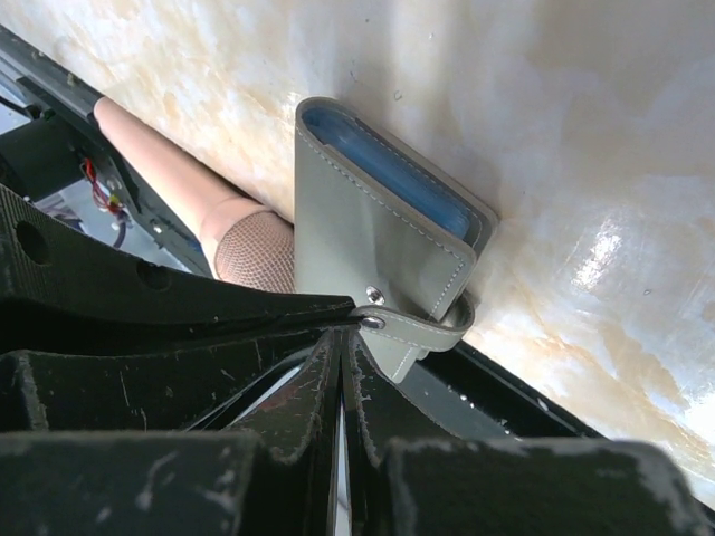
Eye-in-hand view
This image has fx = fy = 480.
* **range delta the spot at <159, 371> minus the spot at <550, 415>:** -9.5 cm
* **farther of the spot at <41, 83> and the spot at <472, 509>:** The spot at <41, 83>
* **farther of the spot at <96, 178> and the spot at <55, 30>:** The spot at <96, 178>
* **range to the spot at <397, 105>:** 14.4 cm
